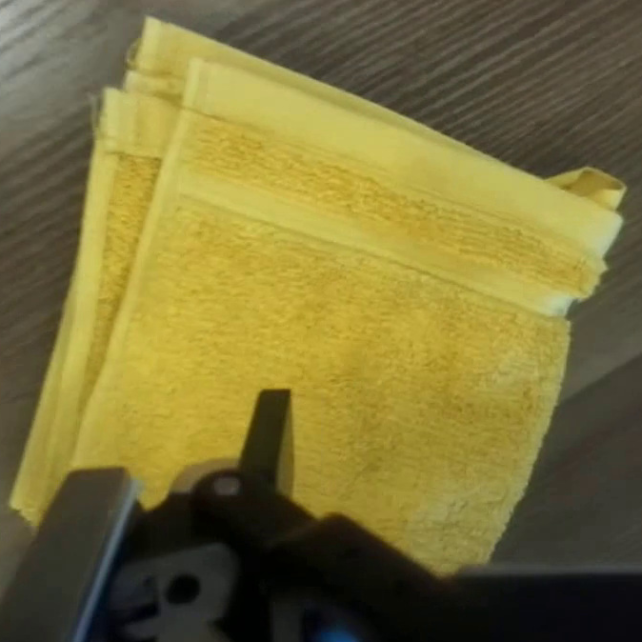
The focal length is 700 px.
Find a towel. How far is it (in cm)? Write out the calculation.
Position in the image: (326, 257)
Edges: (75, 264), (546, 424)
Apparent size = √((546 − 75)² + (424 − 264)²) = 497 px
Actual size ≈ 16.5 cm
Depth = focal length × actual size / apparent size = 700 × 16.5 / 497 = 23.2 cm
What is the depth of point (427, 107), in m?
0.236
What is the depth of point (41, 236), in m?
0.229
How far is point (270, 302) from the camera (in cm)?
22.4
